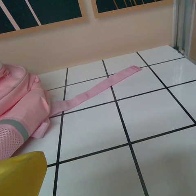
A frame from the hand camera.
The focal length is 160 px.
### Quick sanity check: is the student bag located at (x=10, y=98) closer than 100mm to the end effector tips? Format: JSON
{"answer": false}

